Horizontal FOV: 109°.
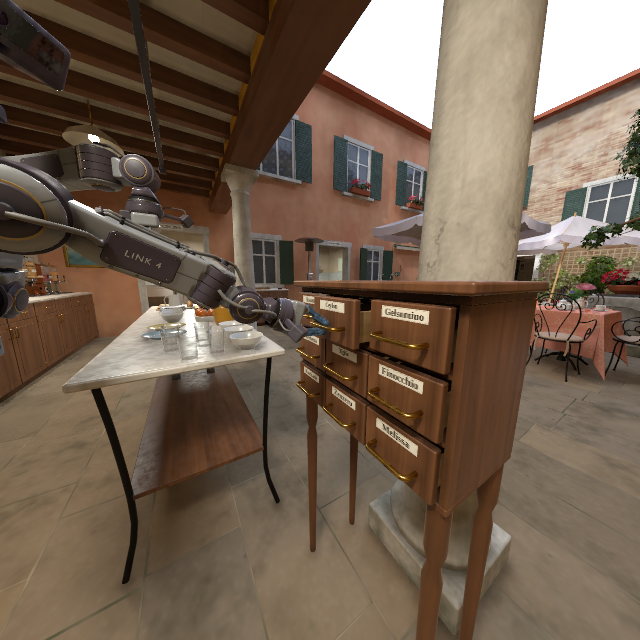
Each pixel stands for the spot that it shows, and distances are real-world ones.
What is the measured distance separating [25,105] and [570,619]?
5.195 m

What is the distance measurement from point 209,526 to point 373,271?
302.75 inches

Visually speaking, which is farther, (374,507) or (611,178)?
(611,178)

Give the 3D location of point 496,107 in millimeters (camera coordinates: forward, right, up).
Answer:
(590, 461, 555)

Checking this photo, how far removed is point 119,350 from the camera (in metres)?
0.954

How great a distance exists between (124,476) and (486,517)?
114.6 cm

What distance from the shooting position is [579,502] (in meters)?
1.160

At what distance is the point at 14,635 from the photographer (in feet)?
2.375

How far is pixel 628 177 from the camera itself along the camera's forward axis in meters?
6.446

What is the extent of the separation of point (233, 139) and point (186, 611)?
3648 mm

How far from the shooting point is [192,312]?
207.7 cm

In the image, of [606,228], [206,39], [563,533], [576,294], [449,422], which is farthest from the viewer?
[606,228]

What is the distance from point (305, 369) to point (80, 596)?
116.2cm

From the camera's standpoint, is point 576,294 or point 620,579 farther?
point 576,294

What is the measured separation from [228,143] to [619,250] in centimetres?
1077.3

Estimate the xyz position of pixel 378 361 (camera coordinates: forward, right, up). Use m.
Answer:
(0.465, 0.120, -0.085)

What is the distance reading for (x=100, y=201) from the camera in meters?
4.170

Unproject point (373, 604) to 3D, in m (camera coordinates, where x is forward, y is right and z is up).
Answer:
(0.794, 0.188, -1.000)

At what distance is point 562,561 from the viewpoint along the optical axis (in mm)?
916

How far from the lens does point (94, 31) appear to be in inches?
68.23

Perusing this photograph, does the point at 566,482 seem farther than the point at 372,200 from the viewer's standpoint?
No

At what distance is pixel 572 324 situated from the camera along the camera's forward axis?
110.07 inches

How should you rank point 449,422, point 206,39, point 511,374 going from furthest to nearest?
point 206,39, point 511,374, point 449,422
